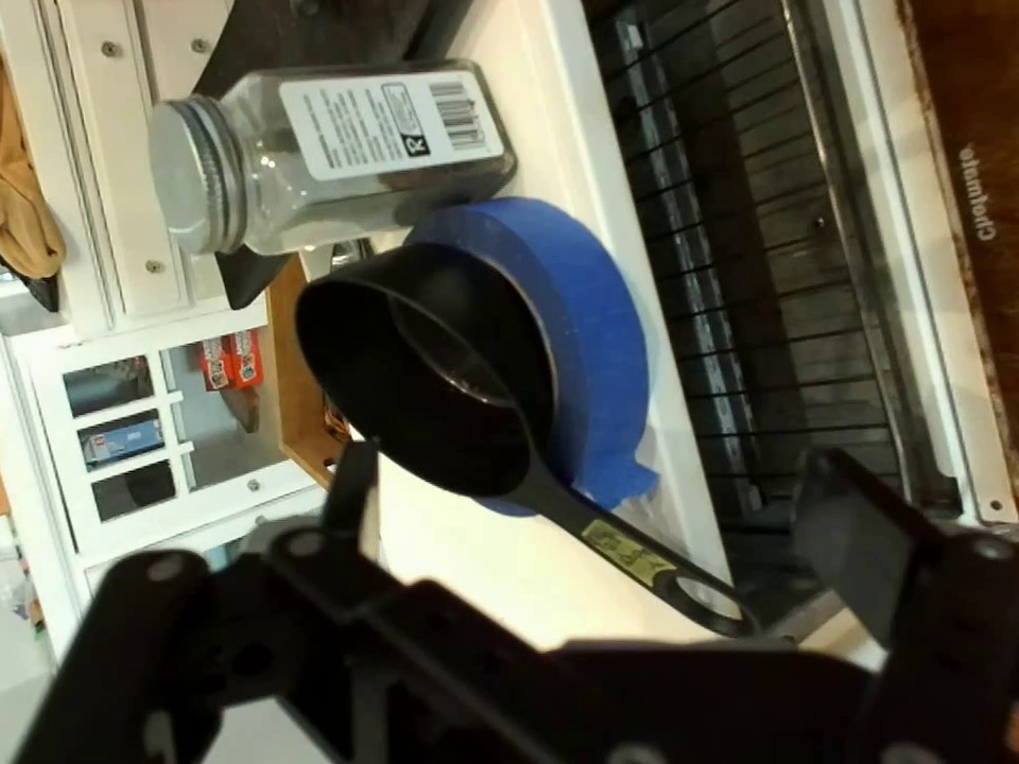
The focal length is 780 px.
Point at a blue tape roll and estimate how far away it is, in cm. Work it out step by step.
Pixel: (514, 231)
Edge pixels: (478, 203), (656, 479)
Span in pixels = √((656 - 478)² + (479 - 203)²) = 328 px
Real span ≈ 10.2 cm
Depth = focal length × real span / span in pixels = 780 × 10.2 / 328 = 24.3 cm
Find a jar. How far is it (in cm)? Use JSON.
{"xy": [311, 160], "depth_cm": 21.6}
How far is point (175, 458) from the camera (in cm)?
192.8
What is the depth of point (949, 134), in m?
0.334
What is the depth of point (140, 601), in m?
0.101
